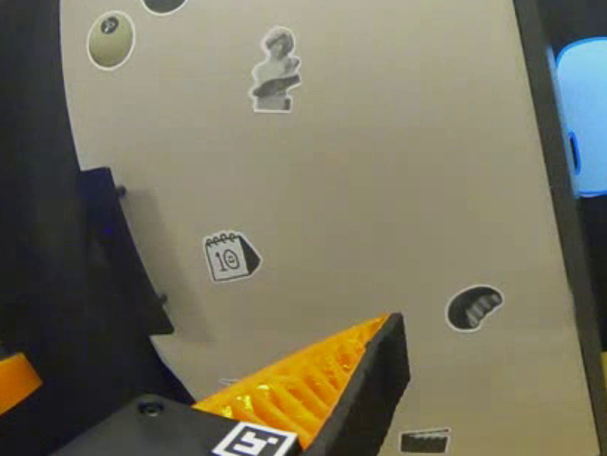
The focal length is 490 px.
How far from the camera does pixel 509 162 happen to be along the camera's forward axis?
0.313m

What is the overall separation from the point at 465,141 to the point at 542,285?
0.147 meters

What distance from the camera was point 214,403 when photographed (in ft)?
0.378

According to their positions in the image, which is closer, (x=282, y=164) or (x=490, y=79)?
(x=490, y=79)

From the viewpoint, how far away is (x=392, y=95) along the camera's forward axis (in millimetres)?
316

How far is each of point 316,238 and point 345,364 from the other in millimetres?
230

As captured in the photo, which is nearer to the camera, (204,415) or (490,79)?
(204,415)

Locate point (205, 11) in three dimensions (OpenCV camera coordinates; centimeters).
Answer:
(-8.8, -17.1, 32.5)

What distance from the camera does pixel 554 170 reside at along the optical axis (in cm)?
30.7

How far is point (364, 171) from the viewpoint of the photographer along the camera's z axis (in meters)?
0.338

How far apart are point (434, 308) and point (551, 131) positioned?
0.595 feet

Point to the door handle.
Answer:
(122, 251)

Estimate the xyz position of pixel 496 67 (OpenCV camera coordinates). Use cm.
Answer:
(13.0, -12.6, 29.2)

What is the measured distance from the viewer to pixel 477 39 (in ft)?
0.947

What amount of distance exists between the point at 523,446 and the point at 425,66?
420 mm

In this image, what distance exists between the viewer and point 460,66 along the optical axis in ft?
0.977

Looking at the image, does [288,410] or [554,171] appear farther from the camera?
[554,171]

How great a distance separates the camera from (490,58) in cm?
29.1
